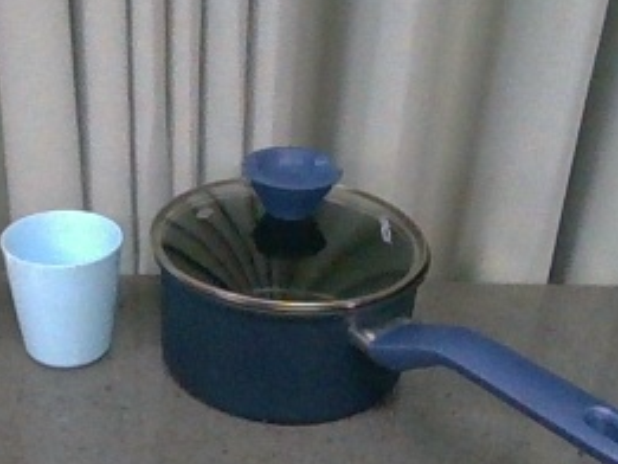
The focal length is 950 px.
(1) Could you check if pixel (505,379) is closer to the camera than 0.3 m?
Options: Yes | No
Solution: No
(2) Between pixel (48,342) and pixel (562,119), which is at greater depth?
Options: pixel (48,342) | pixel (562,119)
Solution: pixel (562,119)
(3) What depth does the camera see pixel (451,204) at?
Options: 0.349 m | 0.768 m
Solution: 0.768 m
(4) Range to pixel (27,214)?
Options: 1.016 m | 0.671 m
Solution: 0.671 m
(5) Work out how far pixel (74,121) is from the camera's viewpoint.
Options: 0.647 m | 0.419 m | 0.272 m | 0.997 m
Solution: 0.647 m
